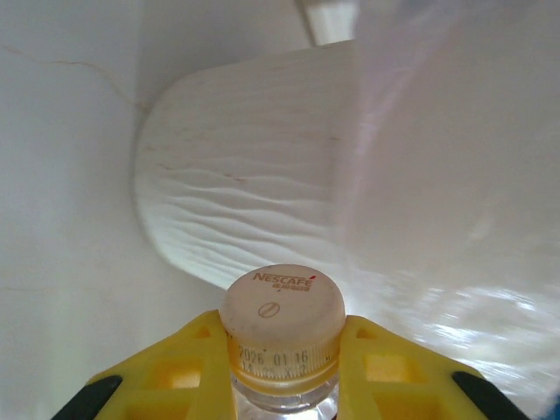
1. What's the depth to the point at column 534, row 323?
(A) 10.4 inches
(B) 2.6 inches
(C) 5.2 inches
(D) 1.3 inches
C
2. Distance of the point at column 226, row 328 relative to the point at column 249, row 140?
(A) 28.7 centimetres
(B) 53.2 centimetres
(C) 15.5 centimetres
C
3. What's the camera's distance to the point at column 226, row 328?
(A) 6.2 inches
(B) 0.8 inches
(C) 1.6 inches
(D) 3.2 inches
D
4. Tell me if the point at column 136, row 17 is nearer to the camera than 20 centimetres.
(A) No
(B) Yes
A
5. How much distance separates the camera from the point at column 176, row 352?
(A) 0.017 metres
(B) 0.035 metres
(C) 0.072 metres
C
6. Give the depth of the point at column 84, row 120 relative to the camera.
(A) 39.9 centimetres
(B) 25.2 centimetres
B
